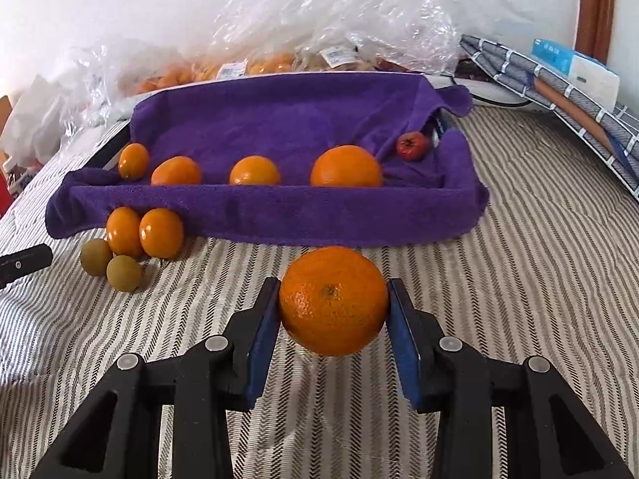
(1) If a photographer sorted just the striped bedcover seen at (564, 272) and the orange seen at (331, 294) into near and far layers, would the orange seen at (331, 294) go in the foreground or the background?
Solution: the foreground
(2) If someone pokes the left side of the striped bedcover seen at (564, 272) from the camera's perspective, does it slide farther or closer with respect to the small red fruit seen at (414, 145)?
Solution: farther
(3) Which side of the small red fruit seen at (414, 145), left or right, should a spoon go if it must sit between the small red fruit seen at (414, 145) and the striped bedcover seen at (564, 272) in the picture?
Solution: right
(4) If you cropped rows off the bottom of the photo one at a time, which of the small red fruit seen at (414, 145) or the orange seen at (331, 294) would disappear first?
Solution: the orange
